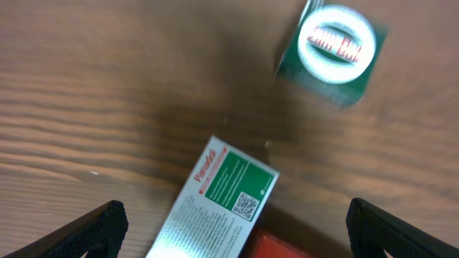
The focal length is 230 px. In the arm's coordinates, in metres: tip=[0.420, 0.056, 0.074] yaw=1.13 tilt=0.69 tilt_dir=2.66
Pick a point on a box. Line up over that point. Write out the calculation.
Box: pixel (220, 201)
Spot straight below the gripper: (226, 202)
Gap right in the image ≈ -0.004 m
Gap up in the image ≈ 0.001 m
Image right, in the arm's axes = (cos(yaw), sin(yaw)) = (cos(1.13), sin(1.13)) = (0.427, 0.904)
Image up, in the arm's axes = (-sin(yaw), cos(yaw)) = (-0.904, 0.427)
Move = gap right × image right + gap up × image up = -0.004 × (0.427, 0.904) + 0.001 × (-0.904, 0.427) = (-0.003, -0.003) m
Target = tip + move = (0.420, 0.056) + (-0.003, -0.003) = (0.417, 0.053) m
Distance to move = √((-0.003)² + (-0.003)²) = 0.004 m
Lined up before the move (within 0.02 m)? 0.004 < 0.02, so yes
